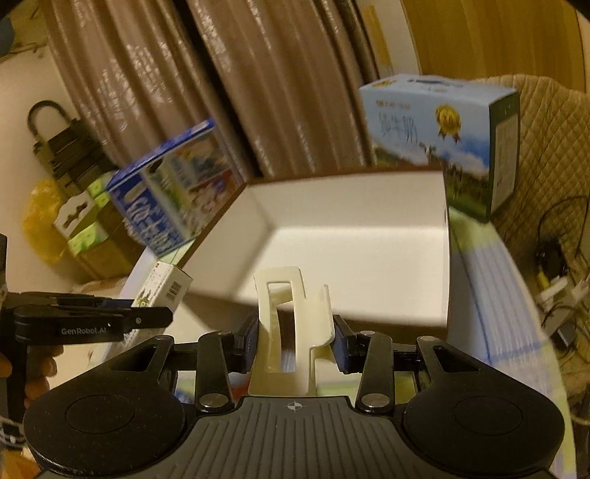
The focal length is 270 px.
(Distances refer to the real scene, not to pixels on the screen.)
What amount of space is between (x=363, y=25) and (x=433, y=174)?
1071 millimetres

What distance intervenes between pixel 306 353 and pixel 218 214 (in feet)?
1.18

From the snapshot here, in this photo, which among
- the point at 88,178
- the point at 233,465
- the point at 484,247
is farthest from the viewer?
the point at 88,178

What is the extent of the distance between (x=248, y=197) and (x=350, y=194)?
18.7cm

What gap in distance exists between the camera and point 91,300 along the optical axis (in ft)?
0.69

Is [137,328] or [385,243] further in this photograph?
[385,243]

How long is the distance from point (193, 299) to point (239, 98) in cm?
127.5

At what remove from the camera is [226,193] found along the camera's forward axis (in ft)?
1.96

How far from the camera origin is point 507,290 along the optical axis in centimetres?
28.3

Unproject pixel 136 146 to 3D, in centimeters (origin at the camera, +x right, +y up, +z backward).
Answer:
(-103.4, 71.1, -149.3)

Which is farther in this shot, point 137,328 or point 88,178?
point 88,178

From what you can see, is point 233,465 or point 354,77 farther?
point 354,77

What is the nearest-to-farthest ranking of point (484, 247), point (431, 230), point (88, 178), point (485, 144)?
point (485, 144) < point (484, 247) < point (431, 230) < point (88, 178)

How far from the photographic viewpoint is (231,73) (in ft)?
3.76

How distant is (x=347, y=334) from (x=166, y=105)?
168.1cm

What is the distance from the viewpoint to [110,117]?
4.428ft

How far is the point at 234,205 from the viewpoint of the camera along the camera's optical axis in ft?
1.52

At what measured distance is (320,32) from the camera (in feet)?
3.08

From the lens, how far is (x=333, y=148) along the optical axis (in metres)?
1.47

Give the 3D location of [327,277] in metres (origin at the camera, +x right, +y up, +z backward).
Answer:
(0.049, -0.034, -0.413)

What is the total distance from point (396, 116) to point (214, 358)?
1.549 feet

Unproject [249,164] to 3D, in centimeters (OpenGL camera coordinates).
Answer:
(-26.4, 53.4, -154.3)

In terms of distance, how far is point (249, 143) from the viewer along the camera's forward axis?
4.924 feet
